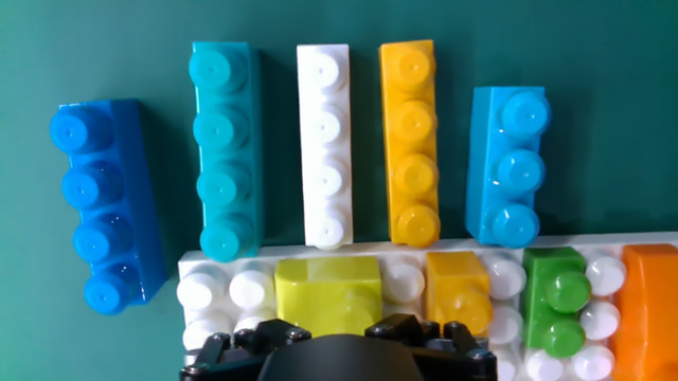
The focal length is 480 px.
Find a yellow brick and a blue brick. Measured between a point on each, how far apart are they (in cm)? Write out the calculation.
Yellow brick: at (406, 57), depth ≈ 27.3 cm
Blue brick: at (95, 130), depth ≈ 26.3 cm
Offset in the image plane ≈ 17.7 cm
Depth offset = 27.3 − 26.3 = 1.0 cm
Distance = √(offset in the image plane² + depth offset²) = √(17.7² + 1.0²) = 17.7 cm
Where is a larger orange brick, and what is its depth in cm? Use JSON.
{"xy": [643, 340], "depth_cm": 29.4}
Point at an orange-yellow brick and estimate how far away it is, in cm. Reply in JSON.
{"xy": [458, 278], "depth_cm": 27.6}
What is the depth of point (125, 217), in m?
0.288
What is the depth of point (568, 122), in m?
0.320
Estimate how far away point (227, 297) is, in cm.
30.2
